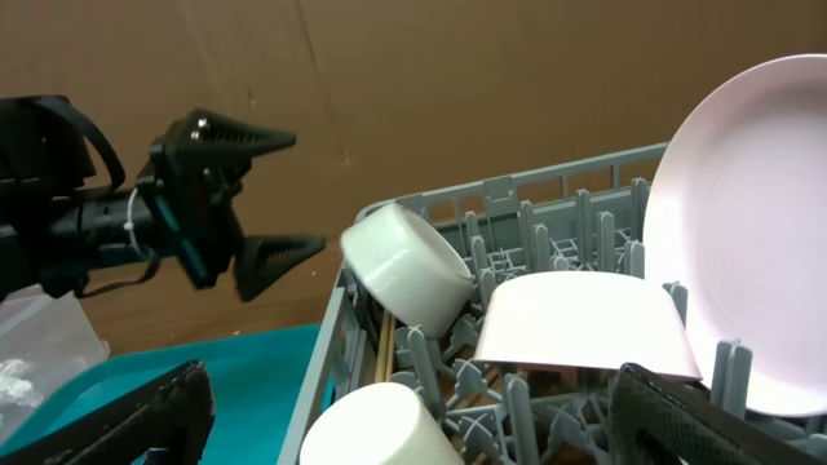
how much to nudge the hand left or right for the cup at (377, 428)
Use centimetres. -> 1.3 cm left
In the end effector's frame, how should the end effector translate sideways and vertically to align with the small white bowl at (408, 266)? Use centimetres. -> 0.2 cm left and 7.1 cm down
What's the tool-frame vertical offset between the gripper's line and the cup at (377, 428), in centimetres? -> 7.2 cm down
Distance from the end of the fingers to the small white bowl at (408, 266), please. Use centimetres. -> about 19.4 cm
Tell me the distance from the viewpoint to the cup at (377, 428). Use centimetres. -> about 16.9 cm
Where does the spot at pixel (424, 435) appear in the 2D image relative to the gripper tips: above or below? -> below
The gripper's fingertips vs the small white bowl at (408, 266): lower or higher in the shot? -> lower
